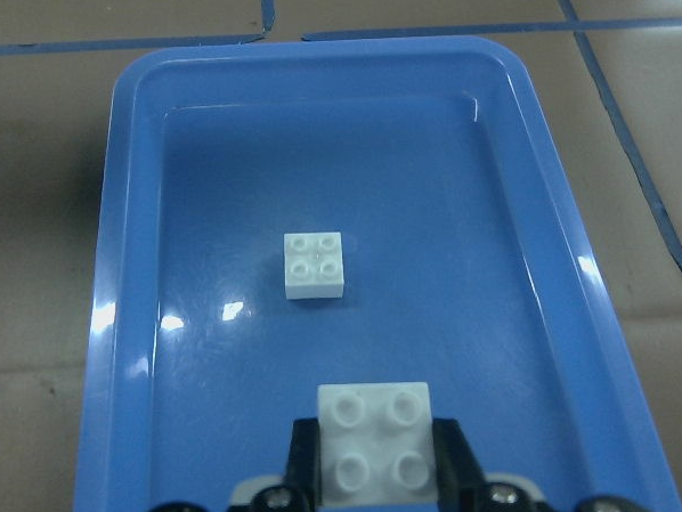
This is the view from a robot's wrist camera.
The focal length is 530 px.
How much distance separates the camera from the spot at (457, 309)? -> 304mm
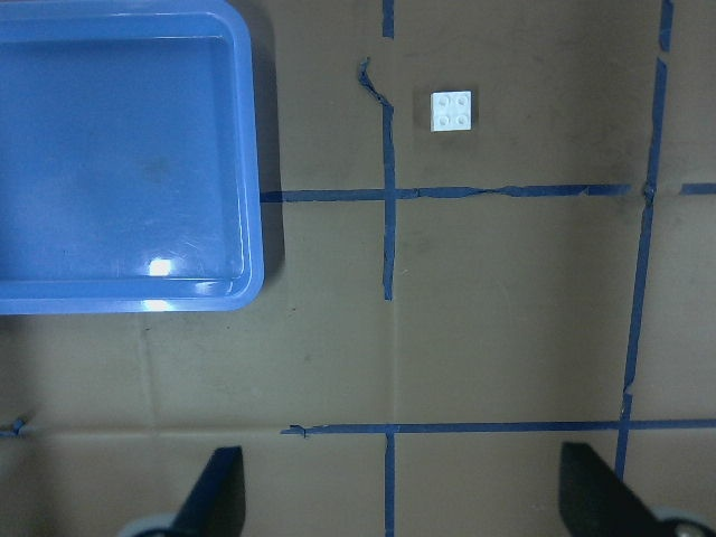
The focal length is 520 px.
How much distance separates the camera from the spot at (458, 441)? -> 538mm
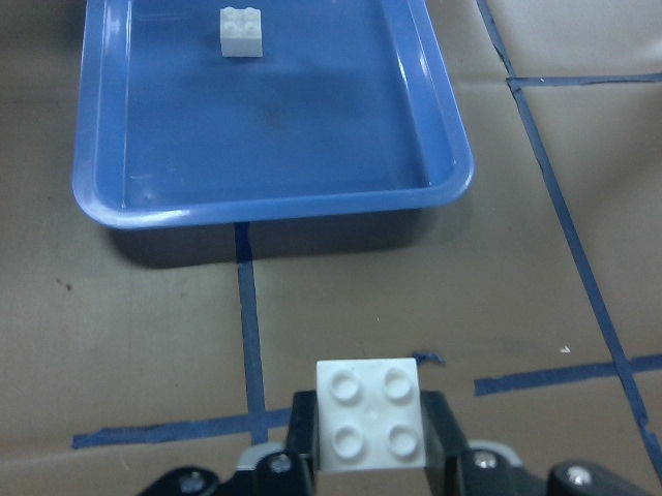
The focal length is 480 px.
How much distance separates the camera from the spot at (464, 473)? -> 109mm
